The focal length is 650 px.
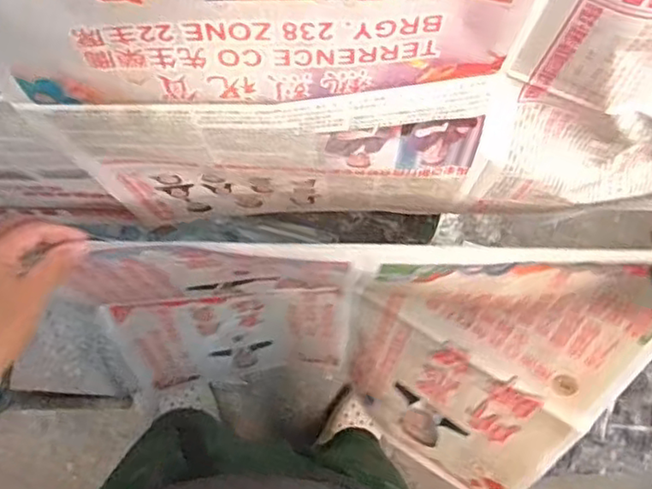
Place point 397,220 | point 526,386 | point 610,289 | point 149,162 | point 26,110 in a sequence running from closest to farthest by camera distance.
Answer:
point 26,110 → point 149,162 → point 610,289 → point 526,386 → point 397,220

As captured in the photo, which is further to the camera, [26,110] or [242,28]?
[26,110]

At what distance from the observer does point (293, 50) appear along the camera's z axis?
0.366 metres

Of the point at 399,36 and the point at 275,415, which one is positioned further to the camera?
the point at 275,415

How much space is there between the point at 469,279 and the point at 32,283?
0.368 m

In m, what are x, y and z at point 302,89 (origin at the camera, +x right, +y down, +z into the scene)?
(-0.014, -0.093, 0.393)

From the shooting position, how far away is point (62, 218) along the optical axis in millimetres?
682

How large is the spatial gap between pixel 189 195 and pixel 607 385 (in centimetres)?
49.2

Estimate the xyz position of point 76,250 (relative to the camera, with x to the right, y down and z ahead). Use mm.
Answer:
(-200, 5, 528)

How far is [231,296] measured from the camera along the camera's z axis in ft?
2.734

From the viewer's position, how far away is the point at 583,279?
60.6 cm

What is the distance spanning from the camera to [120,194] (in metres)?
0.599

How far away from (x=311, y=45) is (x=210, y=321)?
0.583 meters

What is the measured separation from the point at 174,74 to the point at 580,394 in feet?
1.912

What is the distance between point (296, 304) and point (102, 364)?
0.806 metres

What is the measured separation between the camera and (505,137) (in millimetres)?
471

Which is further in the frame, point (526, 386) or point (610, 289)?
point (526, 386)

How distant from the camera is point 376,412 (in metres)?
0.985

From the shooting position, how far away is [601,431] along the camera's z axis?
3.447ft

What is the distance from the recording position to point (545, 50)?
0.380m

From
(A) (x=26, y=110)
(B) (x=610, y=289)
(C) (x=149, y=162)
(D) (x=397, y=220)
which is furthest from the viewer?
(D) (x=397, y=220)

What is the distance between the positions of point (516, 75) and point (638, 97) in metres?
0.076

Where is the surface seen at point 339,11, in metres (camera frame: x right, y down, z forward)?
(0.007, -0.122, 0.341)
